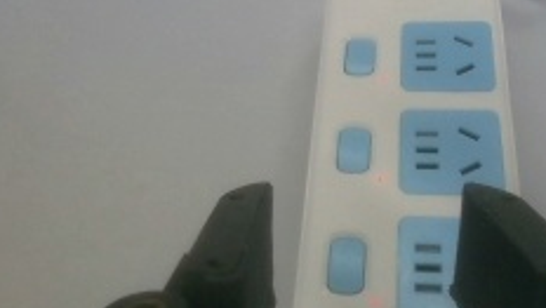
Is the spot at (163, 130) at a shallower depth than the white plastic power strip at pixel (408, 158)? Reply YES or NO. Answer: NO
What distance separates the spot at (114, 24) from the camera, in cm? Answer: 27.3 centimetres
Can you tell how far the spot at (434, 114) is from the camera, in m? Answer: 0.178 metres
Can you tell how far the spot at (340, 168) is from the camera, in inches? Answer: 6.9 inches
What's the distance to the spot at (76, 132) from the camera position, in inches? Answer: 9.5 inches
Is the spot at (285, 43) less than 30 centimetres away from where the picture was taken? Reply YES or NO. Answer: YES
